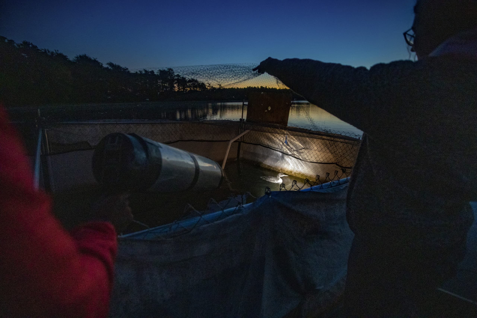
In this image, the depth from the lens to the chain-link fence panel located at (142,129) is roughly 13.1 feet.
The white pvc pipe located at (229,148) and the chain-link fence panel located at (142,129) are 4.4 feet apart.
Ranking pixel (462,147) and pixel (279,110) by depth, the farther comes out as pixel (279,110).
